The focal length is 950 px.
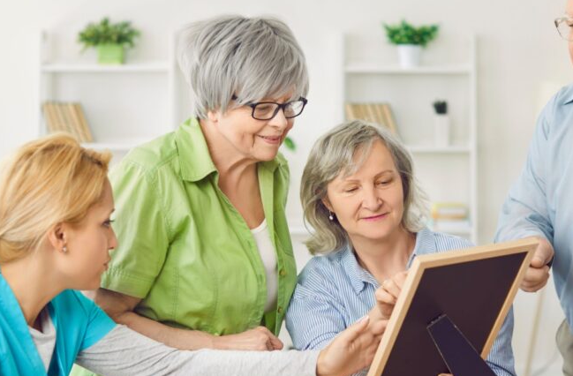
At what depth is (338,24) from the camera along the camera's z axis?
5.53 m

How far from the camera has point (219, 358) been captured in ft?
6.36

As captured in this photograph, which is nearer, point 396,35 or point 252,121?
point 252,121

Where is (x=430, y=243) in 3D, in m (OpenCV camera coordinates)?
(0.34, 0.13, 2.24)

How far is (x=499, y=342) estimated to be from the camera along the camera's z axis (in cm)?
215

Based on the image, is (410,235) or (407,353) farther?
(410,235)

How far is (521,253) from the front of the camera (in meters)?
1.76

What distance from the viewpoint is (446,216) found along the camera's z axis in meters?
5.44

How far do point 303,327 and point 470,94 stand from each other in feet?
11.8

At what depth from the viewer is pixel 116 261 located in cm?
201

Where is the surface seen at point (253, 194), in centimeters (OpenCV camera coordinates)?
(-8, 2, 227)

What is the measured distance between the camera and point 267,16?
2194mm

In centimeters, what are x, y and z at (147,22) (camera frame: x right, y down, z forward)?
(-80, -95, 551)

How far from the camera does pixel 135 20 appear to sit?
5.51 meters

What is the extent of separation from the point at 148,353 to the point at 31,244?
37cm

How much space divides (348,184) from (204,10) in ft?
11.6

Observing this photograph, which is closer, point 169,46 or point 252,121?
point 252,121

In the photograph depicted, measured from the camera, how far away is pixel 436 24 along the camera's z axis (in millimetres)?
5536

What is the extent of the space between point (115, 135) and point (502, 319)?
13.0ft

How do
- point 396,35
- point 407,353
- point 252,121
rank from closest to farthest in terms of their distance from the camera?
point 407,353, point 252,121, point 396,35

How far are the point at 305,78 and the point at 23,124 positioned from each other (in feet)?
12.3

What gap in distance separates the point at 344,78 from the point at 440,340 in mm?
3833

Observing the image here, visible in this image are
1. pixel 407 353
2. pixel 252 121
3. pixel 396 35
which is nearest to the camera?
pixel 407 353
